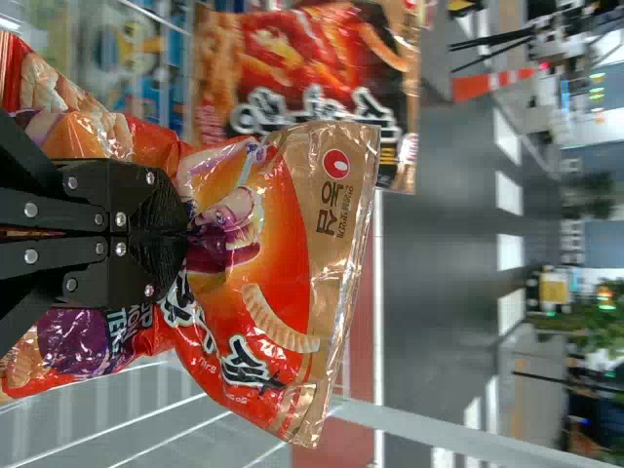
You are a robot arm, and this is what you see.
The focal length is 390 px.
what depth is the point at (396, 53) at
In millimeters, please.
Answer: It's about 311 mm away.
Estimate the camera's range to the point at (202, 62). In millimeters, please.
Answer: The point at (202, 62) sits about 328 mm away.
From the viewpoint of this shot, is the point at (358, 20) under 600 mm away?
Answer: Yes.
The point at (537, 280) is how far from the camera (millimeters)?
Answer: 6393 mm.
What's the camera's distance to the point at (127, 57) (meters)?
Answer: Looks like 0.436 m.
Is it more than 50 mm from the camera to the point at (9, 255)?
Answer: Yes.
